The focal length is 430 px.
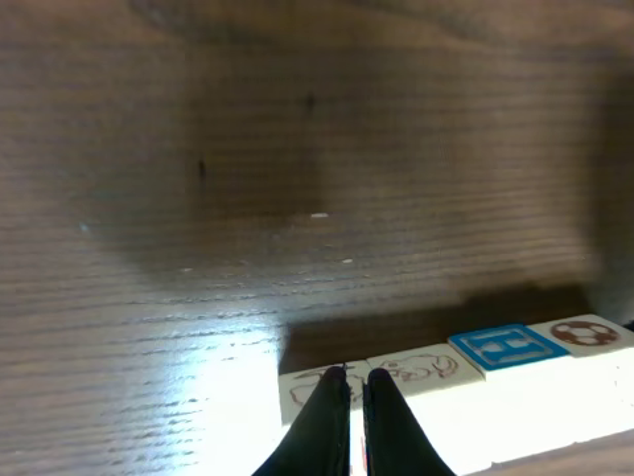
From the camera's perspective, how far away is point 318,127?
135 millimetres

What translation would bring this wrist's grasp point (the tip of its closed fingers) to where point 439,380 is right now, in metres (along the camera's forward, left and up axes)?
(0.029, -0.028, -0.008)

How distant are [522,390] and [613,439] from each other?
0.087 metres

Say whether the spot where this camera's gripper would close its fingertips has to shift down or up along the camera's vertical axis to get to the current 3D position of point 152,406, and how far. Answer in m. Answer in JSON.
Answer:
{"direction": "down", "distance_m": 0.020}

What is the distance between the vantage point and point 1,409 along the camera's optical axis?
136 mm

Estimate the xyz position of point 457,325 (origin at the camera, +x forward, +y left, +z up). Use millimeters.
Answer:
(151, -51, -32)

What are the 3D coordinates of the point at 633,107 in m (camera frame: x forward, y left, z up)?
(0.148, -0.118, 0.049)

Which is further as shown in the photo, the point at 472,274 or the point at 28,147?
the point at 472,274

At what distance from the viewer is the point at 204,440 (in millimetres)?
145

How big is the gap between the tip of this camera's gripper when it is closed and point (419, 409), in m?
0.035

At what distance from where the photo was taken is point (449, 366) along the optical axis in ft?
0.430

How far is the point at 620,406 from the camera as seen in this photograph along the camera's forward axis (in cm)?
12.8

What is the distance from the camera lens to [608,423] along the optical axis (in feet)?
0.420

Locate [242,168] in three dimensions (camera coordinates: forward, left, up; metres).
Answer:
(0.134, 0.022, 0.021)

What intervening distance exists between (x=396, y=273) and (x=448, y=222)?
25mm

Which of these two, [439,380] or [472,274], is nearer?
[439,380]

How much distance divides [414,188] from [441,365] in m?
0.058

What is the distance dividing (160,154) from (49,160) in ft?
0.097

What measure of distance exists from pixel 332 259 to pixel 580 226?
9.5 centimetres

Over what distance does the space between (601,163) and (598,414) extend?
8.8 cm

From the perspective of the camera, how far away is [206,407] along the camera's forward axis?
0.143 metres

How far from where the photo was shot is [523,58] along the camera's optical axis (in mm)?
140

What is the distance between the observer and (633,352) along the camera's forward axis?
0.125 metres

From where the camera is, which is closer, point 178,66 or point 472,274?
point 178,66

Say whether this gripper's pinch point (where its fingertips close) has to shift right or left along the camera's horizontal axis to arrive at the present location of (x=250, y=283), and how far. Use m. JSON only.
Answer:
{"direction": "left", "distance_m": 0.029}
